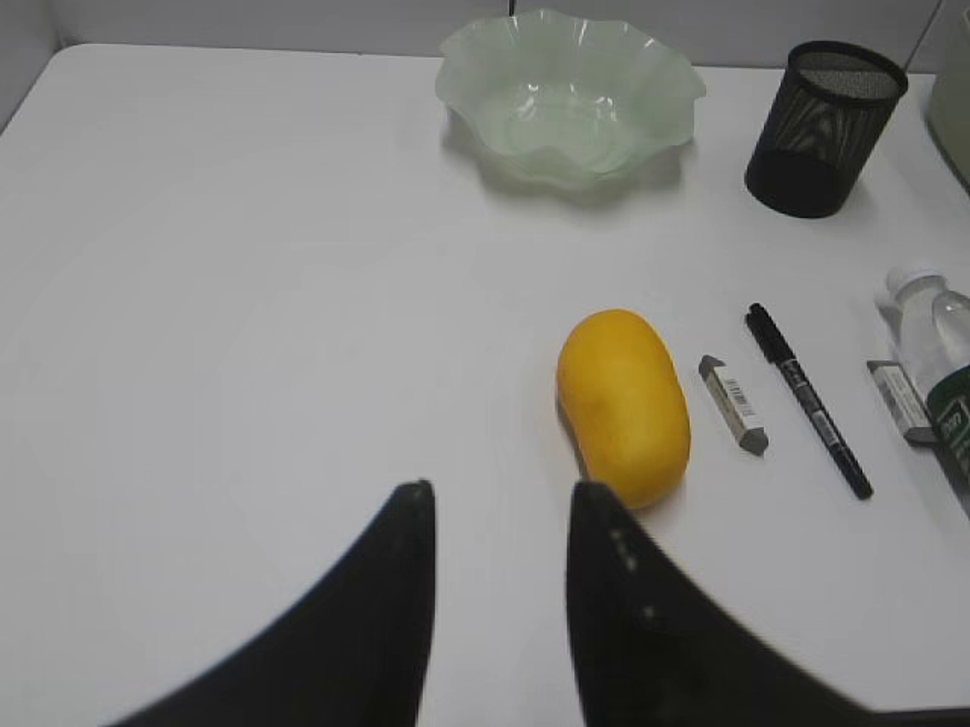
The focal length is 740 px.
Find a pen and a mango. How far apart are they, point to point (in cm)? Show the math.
Pen: at (779, 355), depth ≈ 46.3 cm
Mango: at (617, 386), depth ≈ 38.1 cm
Difference in the image plane ≈ 11.5 cm
Depth difference = 46.3 − 38.1 = 8.2 cm
Total distance = √(difference in the image plane² + depth difference²) = √(11.5² + 8.2²) = 14.1 cm
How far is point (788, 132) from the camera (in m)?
0.535
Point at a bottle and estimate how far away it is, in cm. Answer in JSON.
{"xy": [934, 326], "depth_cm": 44.5}
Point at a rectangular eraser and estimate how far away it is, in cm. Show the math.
Position in the image: (746, 424)
Edge pixels: (706, 354), (761, 454)
Size in pixels = √((761 − 706)² + (454 − 354)²) = 114 px
Physical size ≈ 6.5 cm
Depth = focal length × physical size ÷ size in pixels = 740 × 6.5 ÷ 114 = 42.2 cm
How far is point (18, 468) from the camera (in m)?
0.381
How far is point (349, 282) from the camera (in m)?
0.486
